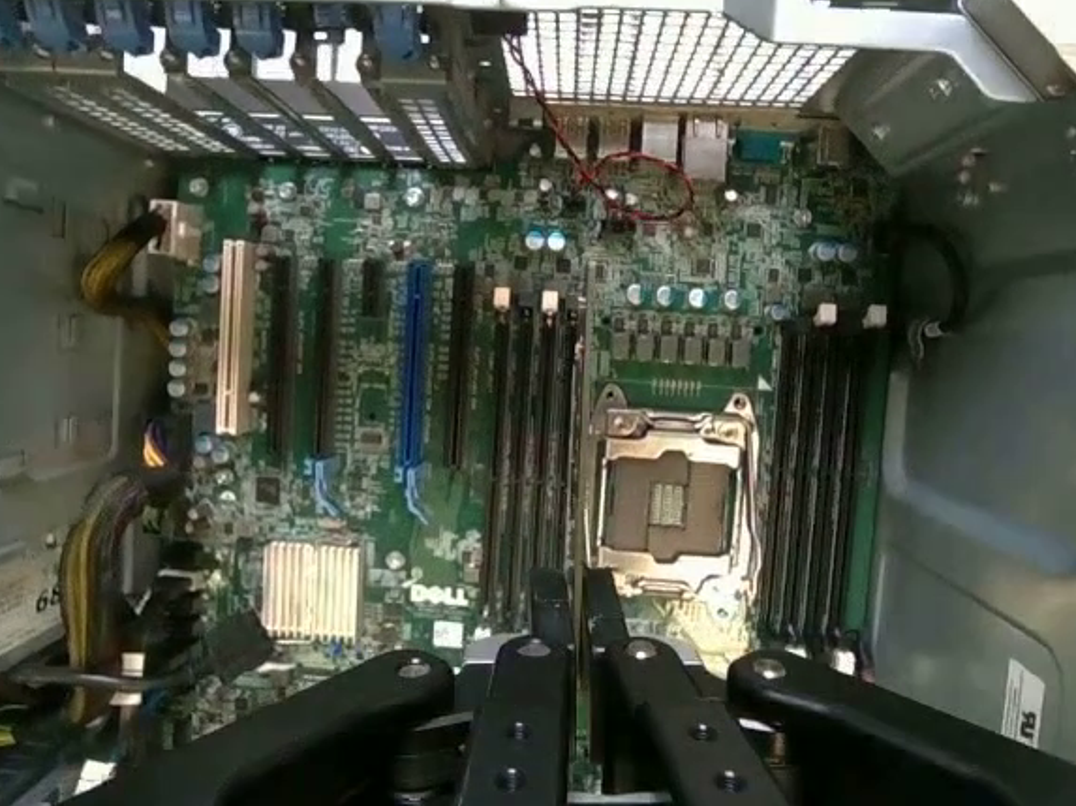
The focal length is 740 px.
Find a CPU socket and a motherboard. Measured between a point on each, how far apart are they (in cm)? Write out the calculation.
CPU socket: pixel (675, 500), depth ≈ 32.8 cm
Motherboard: pixel (449, 382), depth ≈ 32.9 cm
Offset across the image ≈ 11.3 cm
Depth offset = 32.9 - 32.8 = 0.1 cm
Total distance = sqrt(offset across the image^2 + depth offset^2) = sqrt(11.3^2 + 0.1^2) = 11.3 cm
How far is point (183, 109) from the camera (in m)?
0.263
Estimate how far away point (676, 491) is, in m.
0.327
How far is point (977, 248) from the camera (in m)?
0.258
